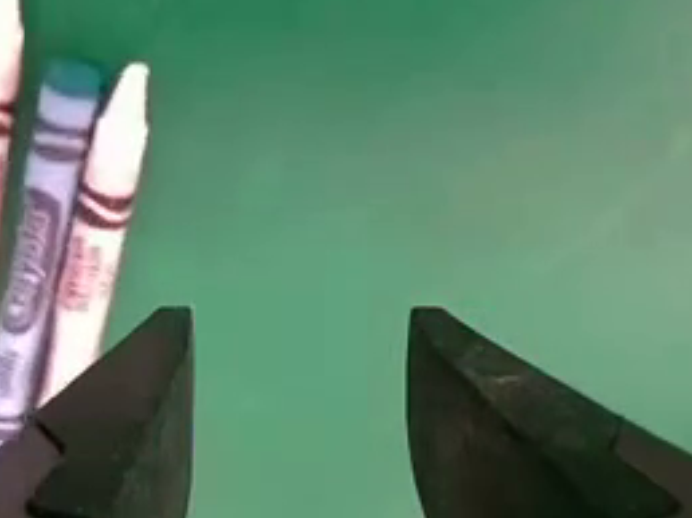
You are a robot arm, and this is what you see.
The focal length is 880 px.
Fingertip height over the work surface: 39 mm
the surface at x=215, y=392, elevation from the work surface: 0 mm
